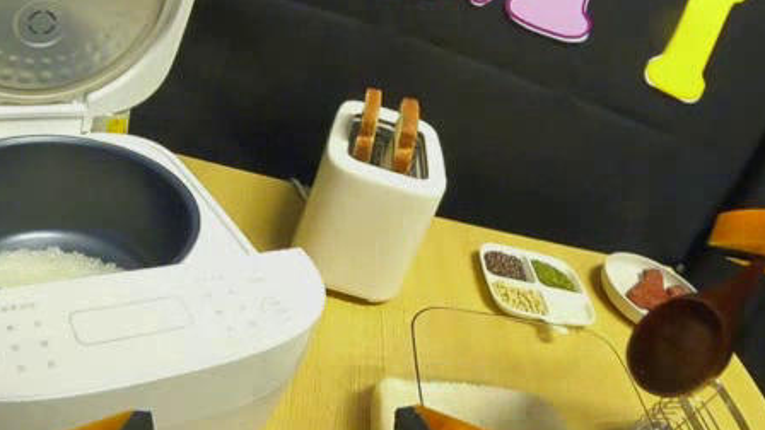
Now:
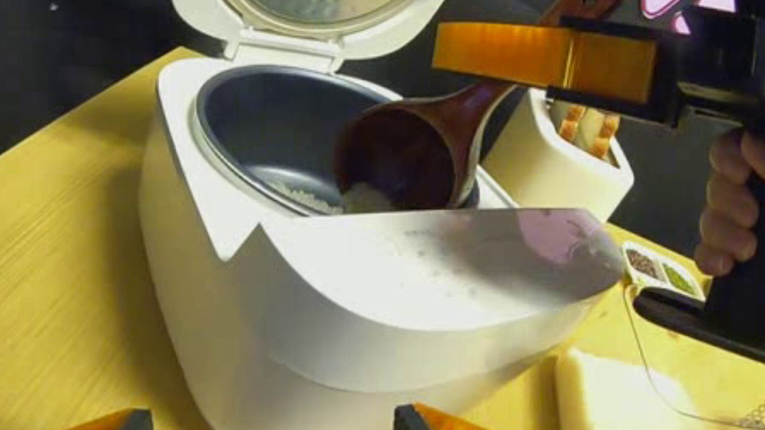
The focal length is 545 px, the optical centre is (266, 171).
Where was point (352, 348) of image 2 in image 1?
out of view
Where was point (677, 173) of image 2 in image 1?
[546, 162]
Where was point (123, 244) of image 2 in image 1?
out of view
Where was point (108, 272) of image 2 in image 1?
out of view
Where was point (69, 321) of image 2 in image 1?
out of view
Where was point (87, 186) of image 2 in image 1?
out of view
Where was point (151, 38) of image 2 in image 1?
out of view
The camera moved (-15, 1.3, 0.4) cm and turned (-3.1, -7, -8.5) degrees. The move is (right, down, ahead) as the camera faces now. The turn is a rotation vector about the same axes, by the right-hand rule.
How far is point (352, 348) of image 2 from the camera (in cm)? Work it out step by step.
Match in image 1: out of view, so can't triangulate
Depth by eye ≈ 19.1 cm
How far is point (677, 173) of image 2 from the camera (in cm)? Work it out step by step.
Match in image 1: (546, 162)
Lens distortion: too large to triangulate
Depth by eye ≈ 74.1 cm
